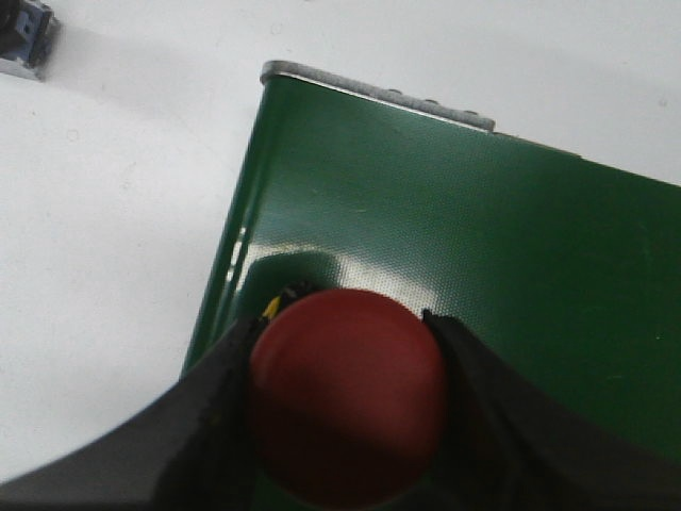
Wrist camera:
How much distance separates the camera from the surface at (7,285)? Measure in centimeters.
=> ~22.8 cm.
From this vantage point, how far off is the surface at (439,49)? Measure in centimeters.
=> ~25.6 cm.
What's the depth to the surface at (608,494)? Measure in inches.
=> ~2.3 in.
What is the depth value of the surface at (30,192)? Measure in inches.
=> ~9.2 in.
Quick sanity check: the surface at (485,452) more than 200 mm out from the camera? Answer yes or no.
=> No.
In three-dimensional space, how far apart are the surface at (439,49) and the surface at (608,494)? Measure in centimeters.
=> ~23.1 cm.
